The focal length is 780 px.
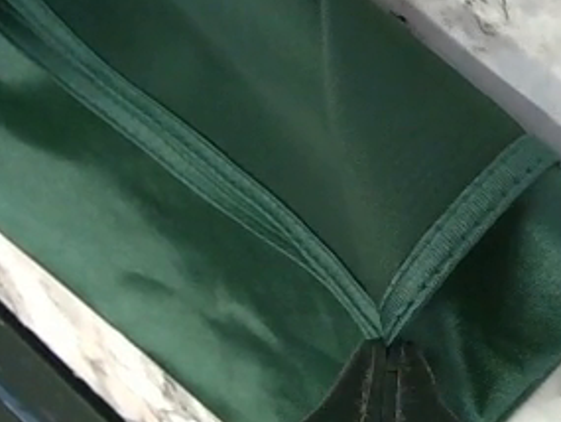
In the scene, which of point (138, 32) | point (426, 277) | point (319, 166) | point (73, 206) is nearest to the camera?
point (426, 277)

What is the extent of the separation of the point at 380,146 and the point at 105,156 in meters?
0.118

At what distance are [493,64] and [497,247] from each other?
0.038m

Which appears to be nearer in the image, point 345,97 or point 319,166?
point 345,97

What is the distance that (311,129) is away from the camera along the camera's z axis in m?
0.189

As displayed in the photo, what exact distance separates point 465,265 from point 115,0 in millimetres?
119

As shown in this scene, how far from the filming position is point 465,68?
15.9 cm

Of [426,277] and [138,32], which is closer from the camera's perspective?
[426,277]

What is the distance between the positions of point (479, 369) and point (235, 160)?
0.085 metres

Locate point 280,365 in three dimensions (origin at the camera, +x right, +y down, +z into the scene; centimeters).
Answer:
(0.0, 4.7, 23.6)

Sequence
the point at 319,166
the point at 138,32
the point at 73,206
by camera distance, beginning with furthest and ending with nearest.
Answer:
the point at 73,206
the point at 138,32
the point at 319,166

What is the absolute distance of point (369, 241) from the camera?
6.23 inches

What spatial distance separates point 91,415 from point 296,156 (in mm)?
235

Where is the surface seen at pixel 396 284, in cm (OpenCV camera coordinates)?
(2.2, 1.4, 14.8)

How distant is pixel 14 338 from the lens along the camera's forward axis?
0.400 metres

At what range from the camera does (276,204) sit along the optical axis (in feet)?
0.678

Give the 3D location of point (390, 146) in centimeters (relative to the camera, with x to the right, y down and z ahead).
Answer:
(2.2, -1.3, 15.6)

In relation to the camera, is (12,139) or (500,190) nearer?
(500,190)

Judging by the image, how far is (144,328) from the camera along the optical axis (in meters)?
0.273

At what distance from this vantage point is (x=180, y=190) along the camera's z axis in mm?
233

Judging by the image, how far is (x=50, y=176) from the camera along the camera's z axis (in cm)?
27.4

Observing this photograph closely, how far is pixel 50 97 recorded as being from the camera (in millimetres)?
256

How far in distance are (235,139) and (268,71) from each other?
1.01 inches
